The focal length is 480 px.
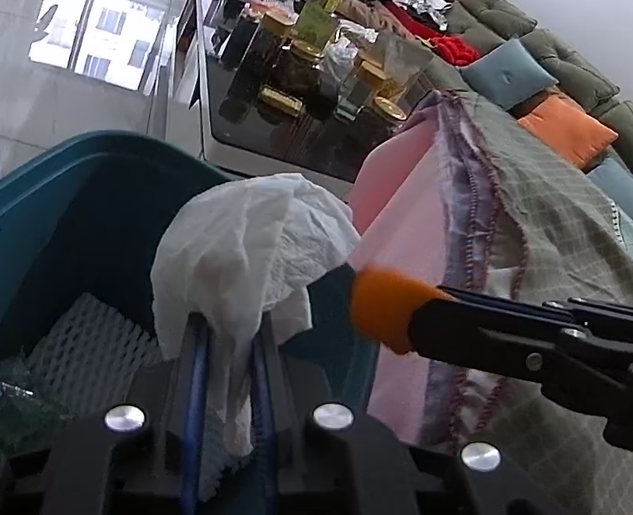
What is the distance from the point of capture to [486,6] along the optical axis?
264.5 cm

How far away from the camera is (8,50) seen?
4.026 ft

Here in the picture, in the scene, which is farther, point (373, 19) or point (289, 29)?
point (373, 19)

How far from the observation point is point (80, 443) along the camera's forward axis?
0.066 metres

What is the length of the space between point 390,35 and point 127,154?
1014 mm

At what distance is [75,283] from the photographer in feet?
0.940

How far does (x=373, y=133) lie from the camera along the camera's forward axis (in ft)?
3.598

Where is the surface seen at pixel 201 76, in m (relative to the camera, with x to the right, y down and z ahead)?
(-0.252, -0.404, 0.995)

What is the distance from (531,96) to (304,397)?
2.473m

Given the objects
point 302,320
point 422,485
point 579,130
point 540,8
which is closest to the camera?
point 422,485

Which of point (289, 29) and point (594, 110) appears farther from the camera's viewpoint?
point (594, 110)

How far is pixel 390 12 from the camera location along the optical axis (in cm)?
252.0

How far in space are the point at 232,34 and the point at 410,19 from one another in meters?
1.801

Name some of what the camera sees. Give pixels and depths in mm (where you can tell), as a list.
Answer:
- peel (377, 303)
- crumpled white tissue (249, 248): 124 mm
- dark coffee table (233, 124): 889 mm

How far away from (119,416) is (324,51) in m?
1.137

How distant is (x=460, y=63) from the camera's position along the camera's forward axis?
2428 millimetres

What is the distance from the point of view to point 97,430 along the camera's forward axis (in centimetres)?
7.0

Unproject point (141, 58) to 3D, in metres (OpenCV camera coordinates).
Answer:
(-0.649, -0.749, 1.607)
